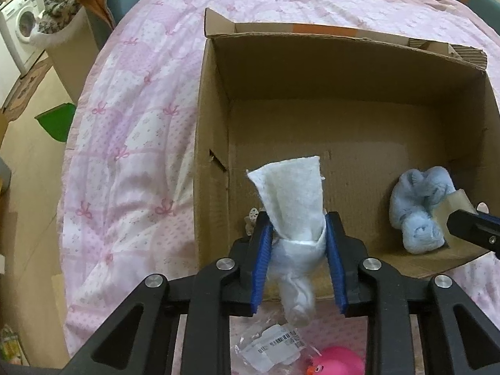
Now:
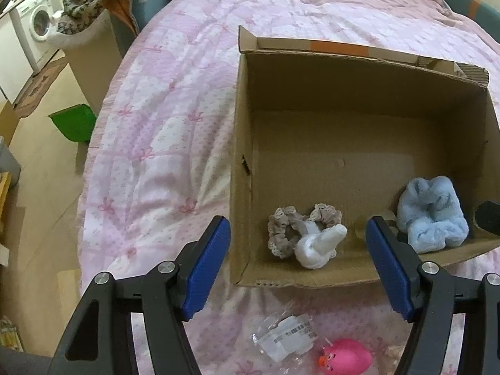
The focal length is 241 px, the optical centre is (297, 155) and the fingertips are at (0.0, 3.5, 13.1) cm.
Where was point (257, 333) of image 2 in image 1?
[240, 343]
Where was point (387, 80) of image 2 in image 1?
[376, 63]
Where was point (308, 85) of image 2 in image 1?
[286, 70]
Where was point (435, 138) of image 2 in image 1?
[431, 124]
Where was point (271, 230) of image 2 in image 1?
[249, 233]
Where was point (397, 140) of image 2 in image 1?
[390, 128]
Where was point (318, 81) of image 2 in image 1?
[296, 65]
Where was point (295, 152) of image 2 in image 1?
[275, 144]
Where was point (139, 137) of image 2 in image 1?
[114, 136]
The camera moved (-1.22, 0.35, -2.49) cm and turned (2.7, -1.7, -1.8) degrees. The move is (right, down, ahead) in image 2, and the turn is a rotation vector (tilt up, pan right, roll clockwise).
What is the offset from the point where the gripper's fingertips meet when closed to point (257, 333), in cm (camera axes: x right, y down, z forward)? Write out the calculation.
Same point in image 1: (240, 343)
Lens distortion: too large to triangulate
Estimated depth ≈ 18.0 cm
Right of the camera ≈ -3.8 cm
Down from the camera ≈ 16.9 cm
From the fingertips = (right, down, depth) - fingertips = (-3.8, 16.9, 18.0) - (0.0, 3.5, 13.1) = (-3.8, 13.4, 4.9) cm
Between the fingers? no
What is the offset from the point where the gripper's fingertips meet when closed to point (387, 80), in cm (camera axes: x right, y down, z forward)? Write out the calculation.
Same point in image 1: (376, 63)
Lens distortion: too large to triangulate
Estimated depth ≈ 22.5 cm
Right of the camera ≈ 9.2 cm
Down from the camera ≈ -7.6 cm
From the fingertips = (right, down, depth) - fingertips = (9.2, -7.6, 22.5) - (0.0, 3.5, 13.1) = (9.2, -11.1, 9.4) cm
Between the fingers? no
